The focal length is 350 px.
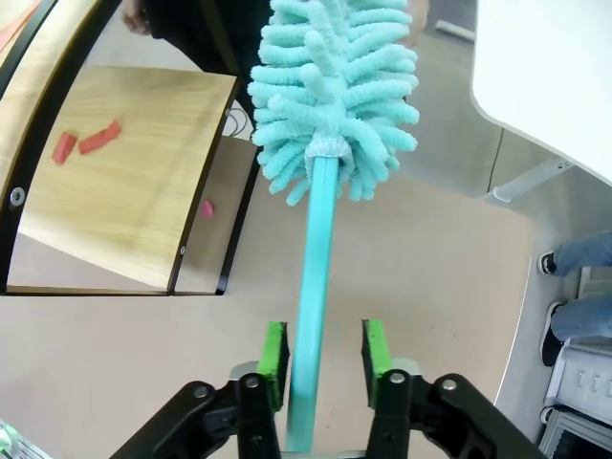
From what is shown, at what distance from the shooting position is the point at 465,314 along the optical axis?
38.8 centimetres

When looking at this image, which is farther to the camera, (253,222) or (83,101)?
(253,222)

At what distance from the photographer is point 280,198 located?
448 mm

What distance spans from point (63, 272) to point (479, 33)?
79.1 cm

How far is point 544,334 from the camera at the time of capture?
3.647 ft

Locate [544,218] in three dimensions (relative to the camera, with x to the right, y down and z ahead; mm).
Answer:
(1050, -87, 1211)

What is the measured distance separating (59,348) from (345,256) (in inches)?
19.14

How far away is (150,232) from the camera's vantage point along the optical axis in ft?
0.957

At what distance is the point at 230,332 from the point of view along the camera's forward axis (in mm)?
432

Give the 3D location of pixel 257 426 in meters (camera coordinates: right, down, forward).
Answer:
(-0.010, 0.049, 0.082)

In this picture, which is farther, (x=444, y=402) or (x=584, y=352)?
(x=584, y=352)

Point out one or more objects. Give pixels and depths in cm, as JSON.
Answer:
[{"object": "teal fluffy duster", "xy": [335, 85], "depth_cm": 12.8}, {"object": "shelf", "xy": [143, 172], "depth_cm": 30.1}]

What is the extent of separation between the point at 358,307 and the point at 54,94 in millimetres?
374

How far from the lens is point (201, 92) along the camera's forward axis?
30.2 cm

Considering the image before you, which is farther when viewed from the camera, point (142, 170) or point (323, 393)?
point (323, 393)

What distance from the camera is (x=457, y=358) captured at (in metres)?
0.382

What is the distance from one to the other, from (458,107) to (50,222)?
57.91 inches

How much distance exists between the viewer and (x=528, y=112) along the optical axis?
1.371 ft
